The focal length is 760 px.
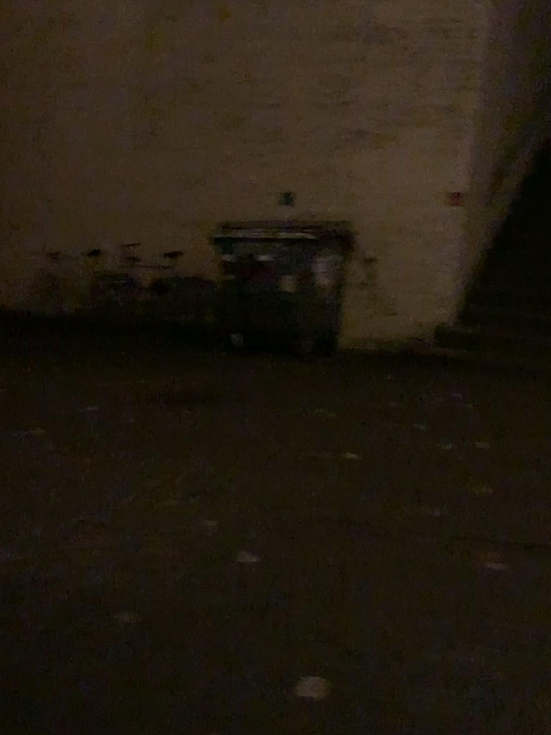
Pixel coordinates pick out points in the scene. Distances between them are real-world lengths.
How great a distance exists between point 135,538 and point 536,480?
2253 millimetres

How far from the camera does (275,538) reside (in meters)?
3.48

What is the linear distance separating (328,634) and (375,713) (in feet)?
1.45

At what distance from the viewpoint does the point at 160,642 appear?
2546mm

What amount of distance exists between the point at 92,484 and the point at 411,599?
187cm

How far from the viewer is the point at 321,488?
4.14 m

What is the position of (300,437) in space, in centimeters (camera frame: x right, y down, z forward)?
(16, 46, 493)

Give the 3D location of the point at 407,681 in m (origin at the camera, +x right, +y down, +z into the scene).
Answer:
(0.41, 0.97, 2.38)

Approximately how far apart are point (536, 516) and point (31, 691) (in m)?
2.55

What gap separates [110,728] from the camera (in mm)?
2103

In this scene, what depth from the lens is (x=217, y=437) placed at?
489 cm

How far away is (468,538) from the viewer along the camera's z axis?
355 cm

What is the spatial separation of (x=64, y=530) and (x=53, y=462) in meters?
0.96

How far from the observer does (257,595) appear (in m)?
2.91

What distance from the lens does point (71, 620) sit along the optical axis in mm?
2667

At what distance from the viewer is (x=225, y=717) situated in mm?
2168

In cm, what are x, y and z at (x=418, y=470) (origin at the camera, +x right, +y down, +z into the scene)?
(83, 60, 441)
